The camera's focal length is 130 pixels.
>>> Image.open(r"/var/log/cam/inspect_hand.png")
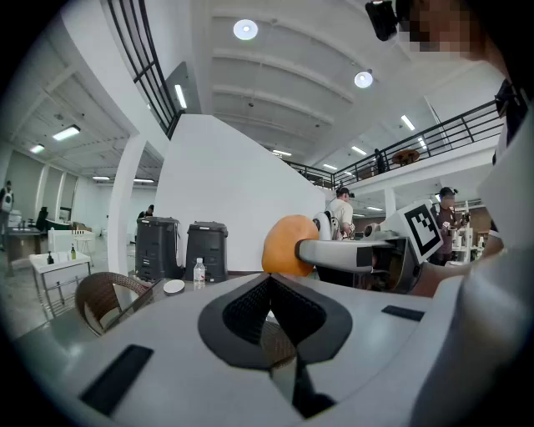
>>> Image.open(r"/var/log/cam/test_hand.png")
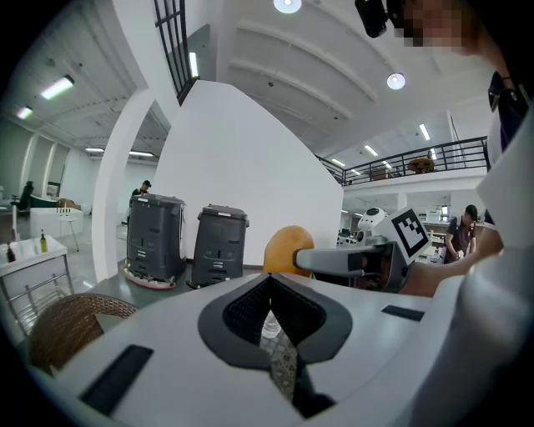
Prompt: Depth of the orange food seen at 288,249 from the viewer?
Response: The camera is 14 centimeters from the orange food seen at 288,249.

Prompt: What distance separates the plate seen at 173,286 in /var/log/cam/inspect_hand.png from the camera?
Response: It's about 59 centimeters away.

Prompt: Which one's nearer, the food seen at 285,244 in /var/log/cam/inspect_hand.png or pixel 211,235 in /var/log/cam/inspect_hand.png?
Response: The nearer one is the food seen at 285,244 in /var/log/cam/inspect_hand.png.

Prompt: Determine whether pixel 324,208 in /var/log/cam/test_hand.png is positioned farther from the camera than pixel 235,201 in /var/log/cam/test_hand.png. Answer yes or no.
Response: Yes

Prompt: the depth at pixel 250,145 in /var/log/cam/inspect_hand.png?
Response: I'd say 253 centimeters.

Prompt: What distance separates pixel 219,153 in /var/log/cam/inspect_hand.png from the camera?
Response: That's 234 centimeters.

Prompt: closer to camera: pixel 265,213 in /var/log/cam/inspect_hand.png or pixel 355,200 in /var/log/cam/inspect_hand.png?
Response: Pixel 265,213 in /var/log/cam/inspect_hand.png, by the look of it.

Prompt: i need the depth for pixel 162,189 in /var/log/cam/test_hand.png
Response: It's roughly 158 centimeters from the lens.

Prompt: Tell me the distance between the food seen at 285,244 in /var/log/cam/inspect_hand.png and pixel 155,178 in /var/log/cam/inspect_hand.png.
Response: Close to 524 centimeters.

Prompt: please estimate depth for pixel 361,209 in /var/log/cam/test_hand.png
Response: I'd estimate 624 centimeters.

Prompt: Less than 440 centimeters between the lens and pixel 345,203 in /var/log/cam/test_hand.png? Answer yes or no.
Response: No

